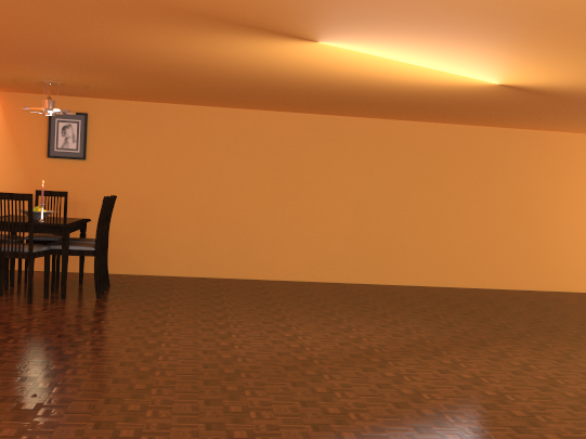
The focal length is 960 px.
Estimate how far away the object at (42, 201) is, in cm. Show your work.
Endpoints: (43, 179), (43, 222)
Actual size ≈ 33.8 cm
Size in pixels = 222 − 179 = 43 px
Distance = focal length × actual size ÷ size in pixels = 960 × 33.8 ÷ 43 = 754.6 cm
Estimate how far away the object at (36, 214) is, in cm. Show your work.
Endpoints: (12, 212), (57, 217)
Actual size ≈ 36.3 cm
Size in pixels = √((57 − 12)² + (217 − 212)²) = 45 px
Distance = focal length × actual size ÷ size in pixels = 960 × 36.3 ÷ 45 = 774.4 cm
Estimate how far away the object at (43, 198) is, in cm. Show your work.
Endpoints: (43, 179), (43, 221)
Actual size ≈ 34.8 cm
Size in pixels = 221 − 179 = 42 px
Distance = focal length × actual size ÷ size in pixels = 960 × 34.8 ÷ 42 = 795.4 cm
